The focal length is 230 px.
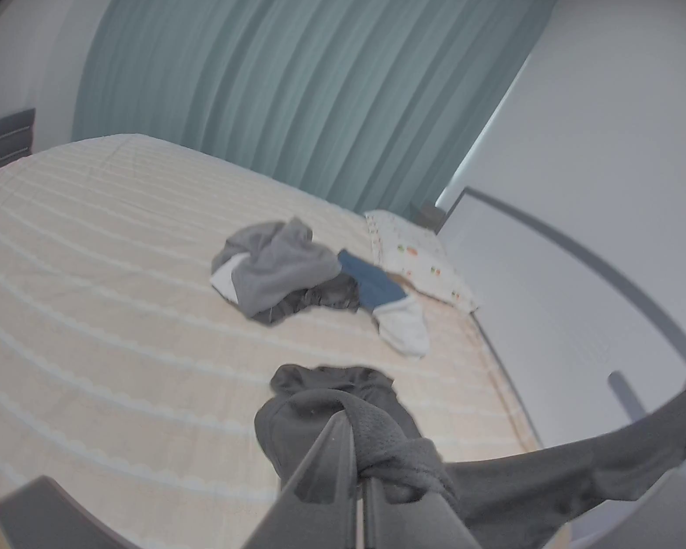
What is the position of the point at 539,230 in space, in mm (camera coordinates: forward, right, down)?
(625, 676, -171)

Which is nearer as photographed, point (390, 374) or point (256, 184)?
point (390, 374)

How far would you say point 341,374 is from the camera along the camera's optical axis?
331 mm

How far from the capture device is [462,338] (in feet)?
2.186

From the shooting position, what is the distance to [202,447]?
19.4 cm

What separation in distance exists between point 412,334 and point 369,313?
0.430ft

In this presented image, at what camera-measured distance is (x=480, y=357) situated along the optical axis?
2.025 feet

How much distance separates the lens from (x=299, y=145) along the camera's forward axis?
138.8 centimetres

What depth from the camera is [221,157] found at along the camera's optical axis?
4.642ft

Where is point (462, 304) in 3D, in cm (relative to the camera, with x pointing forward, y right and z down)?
(79.7, 45.7, 10.9)

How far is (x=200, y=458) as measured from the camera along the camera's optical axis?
0.183 m

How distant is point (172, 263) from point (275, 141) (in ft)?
4.257

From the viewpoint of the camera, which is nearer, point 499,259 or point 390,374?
point 390,374

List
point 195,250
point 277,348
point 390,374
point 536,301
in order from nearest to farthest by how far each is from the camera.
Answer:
point 277,348, point 390,374, point 195,250, point 536,301

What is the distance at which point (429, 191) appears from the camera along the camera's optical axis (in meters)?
1.569

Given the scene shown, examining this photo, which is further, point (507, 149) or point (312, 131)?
point (312, 131)

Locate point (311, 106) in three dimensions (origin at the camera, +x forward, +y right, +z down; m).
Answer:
(1.261, -0.211, -1.061)

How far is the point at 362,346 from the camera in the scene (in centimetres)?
45.5

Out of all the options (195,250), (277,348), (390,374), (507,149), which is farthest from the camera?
(507,149)

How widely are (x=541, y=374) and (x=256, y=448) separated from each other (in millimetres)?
679

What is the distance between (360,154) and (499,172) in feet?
2.798

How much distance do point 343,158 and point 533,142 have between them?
1.097 metres

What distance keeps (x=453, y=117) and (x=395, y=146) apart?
0.452 meters
